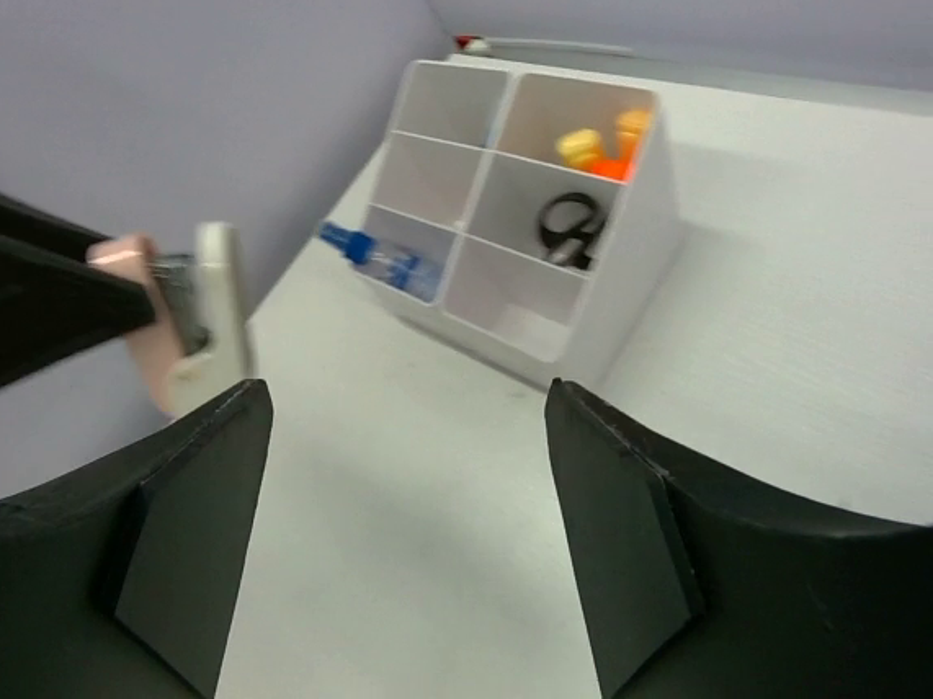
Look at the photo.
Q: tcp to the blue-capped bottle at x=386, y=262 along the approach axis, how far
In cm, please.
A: 25.4 cm along the approach axis.
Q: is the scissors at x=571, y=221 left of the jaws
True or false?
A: false
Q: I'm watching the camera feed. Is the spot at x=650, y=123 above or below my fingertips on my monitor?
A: The spot at x=650, y=123 appears above the fingertips in the 2D image.
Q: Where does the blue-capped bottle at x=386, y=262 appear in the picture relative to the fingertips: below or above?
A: The blue-capped bottle at x=386, y=262 appears above the fingertips in the picture.
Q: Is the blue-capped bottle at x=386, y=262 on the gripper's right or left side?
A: It's left for the blue-capped bottle at x=386, y=262.
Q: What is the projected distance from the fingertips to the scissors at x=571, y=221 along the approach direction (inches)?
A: It's 8.6 in.
